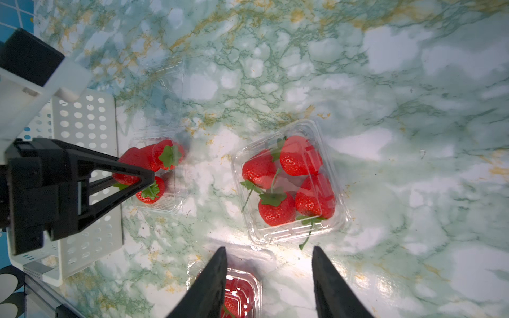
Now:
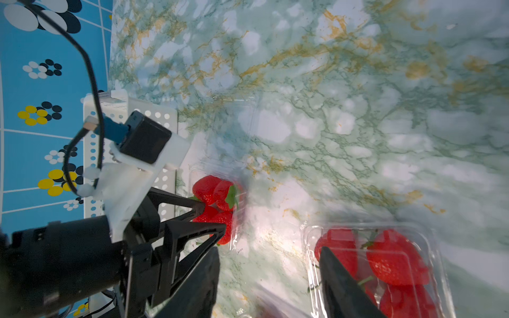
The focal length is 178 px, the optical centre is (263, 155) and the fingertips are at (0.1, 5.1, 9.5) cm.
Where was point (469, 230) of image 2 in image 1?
[346, 123]
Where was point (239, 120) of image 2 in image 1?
[173, 88]
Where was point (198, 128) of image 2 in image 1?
[136, 108]
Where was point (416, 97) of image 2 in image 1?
[299, 35]
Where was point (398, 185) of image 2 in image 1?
[299, 105]
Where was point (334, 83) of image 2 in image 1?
[244, 37]
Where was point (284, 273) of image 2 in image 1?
[228, 216]
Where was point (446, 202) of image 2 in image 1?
[330, 107]
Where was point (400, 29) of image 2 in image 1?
out of view
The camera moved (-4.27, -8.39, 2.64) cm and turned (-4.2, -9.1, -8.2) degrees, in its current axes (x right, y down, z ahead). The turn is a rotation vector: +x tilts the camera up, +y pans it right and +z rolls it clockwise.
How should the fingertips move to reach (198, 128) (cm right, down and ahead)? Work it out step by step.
In image 1: (136, 108)
Lens distortion: small
Corrected for the turn = (136, 108) rotated by (4.2, 9.1, 8.2) degrees = (180, 84)
Parallax in y = 84 - 128 = -44 px
Pixels from centre = 84 - 155 = -71 px
Depth = (focal length * move down - pixels from centre * move ahead) / parallax = (178 * (-8.39) - (-71) * 2.64) / (-44) = (-1493.42 - (-187.44)) / (-44) = -1305.98 / (-44) = 29.7 cm
Right of the camera ~ -11.0 cm
Down from the camera ~ -4.2 cm
Offset = (right, down, depth) - fingertips = (-11.0, -4.2, 29.7) - (0.1, 5.1, 9.5) = (-11.1, -9.3, 20.2) cm
Is that point where the fingertips would close? no
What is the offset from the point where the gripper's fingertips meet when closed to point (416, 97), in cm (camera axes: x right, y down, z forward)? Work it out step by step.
In image 1: (299, 35)
Lens distortion: small, but non-square pixels can throw off triangulation
Depth by eye ~ 15.4 cm
Right of the camera ~ 13.2 cm
Down from the camera ~ -4.7 cm
Offset = (right, down, depth) - fingertips = (13.2, -4.7, 15.4) - (0.1, 5.1, 9.5) = (13.1, -9.8, 5.9) cm
Is that point where the fingertips would close? no
